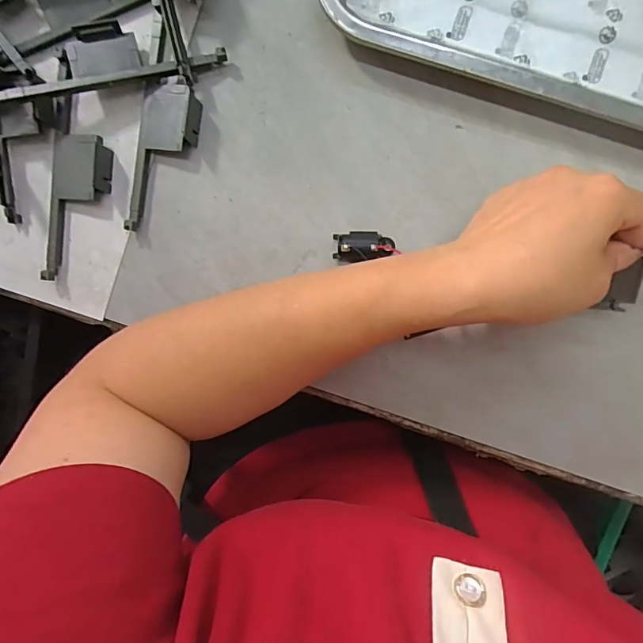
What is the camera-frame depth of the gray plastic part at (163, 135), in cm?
29.3
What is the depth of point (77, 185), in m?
0.29
